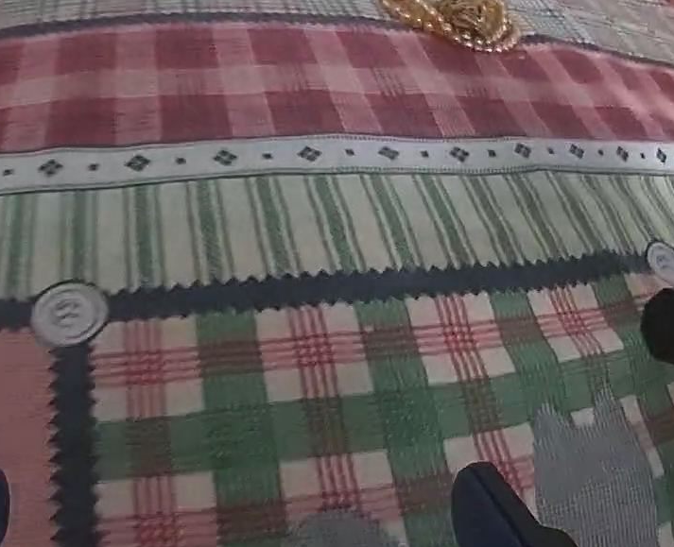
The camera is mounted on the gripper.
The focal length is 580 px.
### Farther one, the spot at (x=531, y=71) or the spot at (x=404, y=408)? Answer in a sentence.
The farther one is the spot at (x=531, y=71).

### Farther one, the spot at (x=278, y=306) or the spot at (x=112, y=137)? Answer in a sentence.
The farther one is the spot at (x=112, y=137).

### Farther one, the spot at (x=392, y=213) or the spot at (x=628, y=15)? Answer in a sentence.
The farther one is the spot at (x=628, y=15).

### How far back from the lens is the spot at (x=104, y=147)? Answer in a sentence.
I'd say 20.2 cm.

